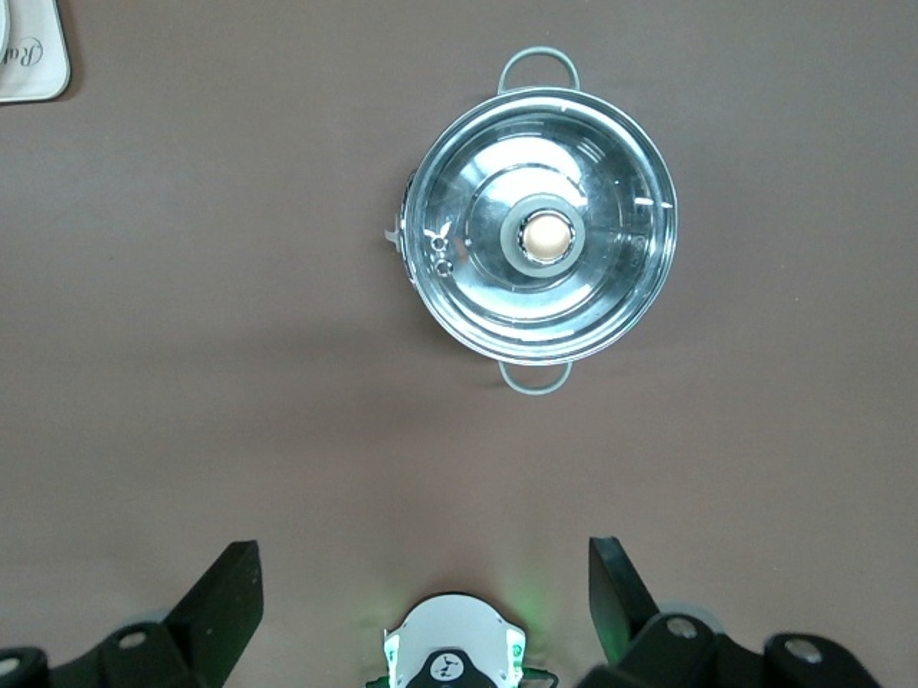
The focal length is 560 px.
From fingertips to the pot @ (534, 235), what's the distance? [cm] about 31.9 cm
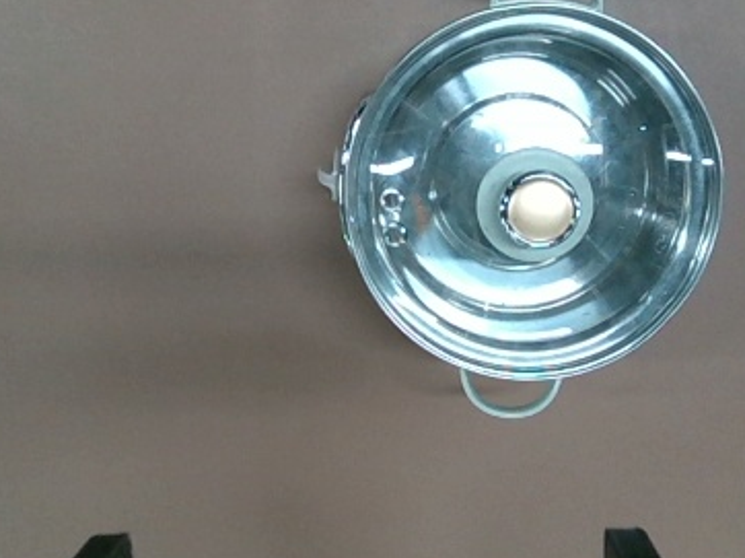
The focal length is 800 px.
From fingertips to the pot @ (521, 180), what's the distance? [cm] about 32.1 cm
